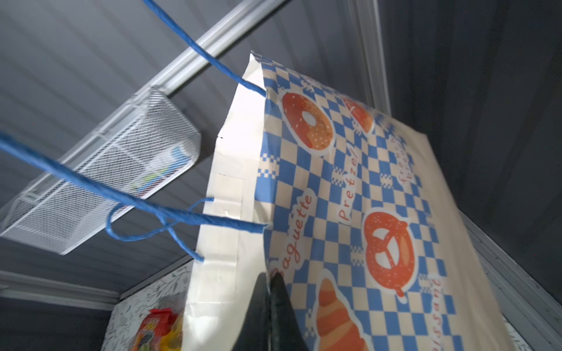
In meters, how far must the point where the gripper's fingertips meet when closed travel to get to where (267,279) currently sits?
0.013

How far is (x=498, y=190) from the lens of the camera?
30.7 cm

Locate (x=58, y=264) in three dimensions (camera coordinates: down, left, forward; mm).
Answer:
(291, 699, 648)

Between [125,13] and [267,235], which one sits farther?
[125,13]

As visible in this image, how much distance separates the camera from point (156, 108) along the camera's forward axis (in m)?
0.340

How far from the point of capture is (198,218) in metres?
0.094

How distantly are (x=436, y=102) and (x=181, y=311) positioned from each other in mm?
826

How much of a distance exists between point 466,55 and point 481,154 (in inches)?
5.81

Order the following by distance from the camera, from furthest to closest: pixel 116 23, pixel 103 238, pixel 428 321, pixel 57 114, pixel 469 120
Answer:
1. pixel 103 238
2. pixel 57 114
3. pixel 116 23
4. pixel 469 120
5. pixel 428 321

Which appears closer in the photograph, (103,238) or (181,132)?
(181,132)

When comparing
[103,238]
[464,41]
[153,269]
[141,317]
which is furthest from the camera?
[153,269]

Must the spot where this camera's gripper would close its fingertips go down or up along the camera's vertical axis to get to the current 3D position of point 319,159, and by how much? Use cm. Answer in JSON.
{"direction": "up", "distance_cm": 5.8}

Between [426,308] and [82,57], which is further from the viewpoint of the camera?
[82,57]

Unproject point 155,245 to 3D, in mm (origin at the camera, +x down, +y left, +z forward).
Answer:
(248, 408, 699)

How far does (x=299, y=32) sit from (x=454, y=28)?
0.235 m

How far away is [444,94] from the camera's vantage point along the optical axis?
1.003 ft

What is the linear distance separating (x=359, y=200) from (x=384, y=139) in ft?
0.211

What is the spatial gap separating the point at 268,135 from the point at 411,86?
1.302 feet

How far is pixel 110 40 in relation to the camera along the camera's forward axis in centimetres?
31.9

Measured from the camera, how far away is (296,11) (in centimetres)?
35.6

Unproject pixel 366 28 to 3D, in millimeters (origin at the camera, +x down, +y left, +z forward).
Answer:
(-259, -185, 381)

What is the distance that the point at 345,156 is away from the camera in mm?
146

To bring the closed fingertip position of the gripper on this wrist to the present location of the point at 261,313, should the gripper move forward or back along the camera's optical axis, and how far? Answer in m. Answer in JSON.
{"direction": "back", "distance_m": 0.029}

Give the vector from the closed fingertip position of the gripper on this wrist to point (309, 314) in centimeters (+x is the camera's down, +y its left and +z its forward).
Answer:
(1.6, -2.0, 0.2)

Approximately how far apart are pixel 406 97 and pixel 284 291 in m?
0.462

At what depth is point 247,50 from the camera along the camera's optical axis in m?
0.378

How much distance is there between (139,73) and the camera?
14.12 inches
